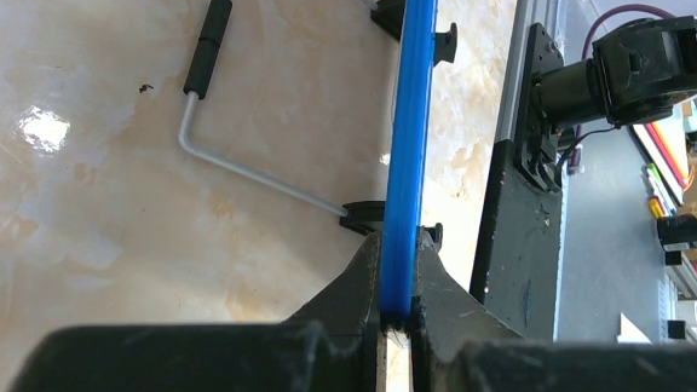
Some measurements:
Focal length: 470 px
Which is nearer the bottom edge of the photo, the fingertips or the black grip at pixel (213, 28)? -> the fingertips
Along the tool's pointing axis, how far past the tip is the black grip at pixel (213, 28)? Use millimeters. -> approx. 114 millimetres
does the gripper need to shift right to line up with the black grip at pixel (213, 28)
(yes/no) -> no
